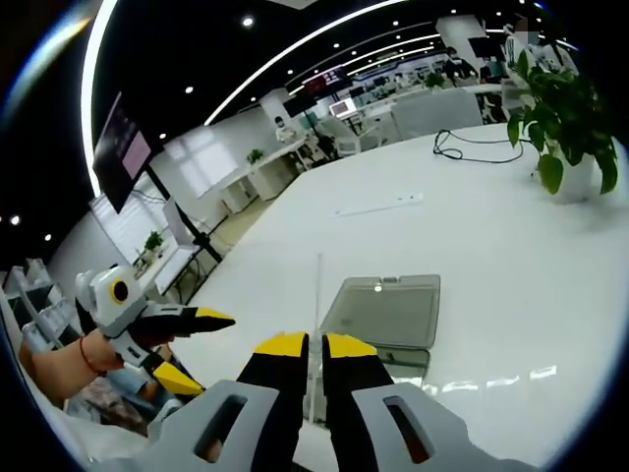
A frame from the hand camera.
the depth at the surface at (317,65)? The depth at the surface at (317,65) is 438.6 cm.
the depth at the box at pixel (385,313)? The depth at the box at pixel (385,313) is 27.1 cm.
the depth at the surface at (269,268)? The depth at the surface at (269,268) is 56.7 cm.
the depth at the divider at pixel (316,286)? The depth at the divider at pixel (316,286) is 42.0 cm.
